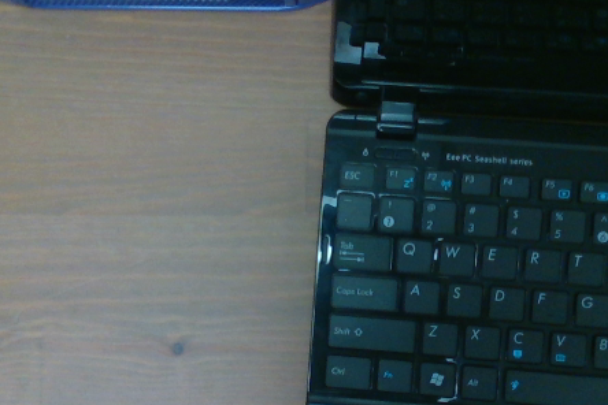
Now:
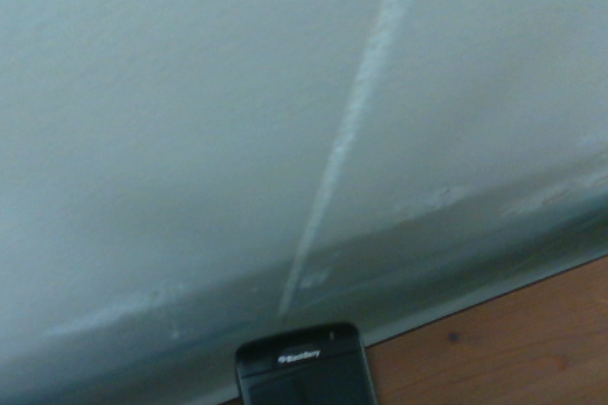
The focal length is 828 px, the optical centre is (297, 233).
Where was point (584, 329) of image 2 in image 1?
out of view
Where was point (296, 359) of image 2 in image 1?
out of view
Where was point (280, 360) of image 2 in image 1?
out of view
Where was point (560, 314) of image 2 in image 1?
out of view
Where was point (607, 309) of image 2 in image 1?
out of view
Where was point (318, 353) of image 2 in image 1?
out of view
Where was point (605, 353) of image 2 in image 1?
out of view
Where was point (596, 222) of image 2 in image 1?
out of view
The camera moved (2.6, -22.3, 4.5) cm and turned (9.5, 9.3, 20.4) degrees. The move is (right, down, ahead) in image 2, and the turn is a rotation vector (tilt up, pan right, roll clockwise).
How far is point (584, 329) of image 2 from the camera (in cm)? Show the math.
Match in image 1: out of view, so can't triangulate
Depth by eye ≈ 36.5 cm
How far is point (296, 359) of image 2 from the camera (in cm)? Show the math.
Match in image 1: out of view, so can't triangulate
Depth by eye ≈ 34.5 cm
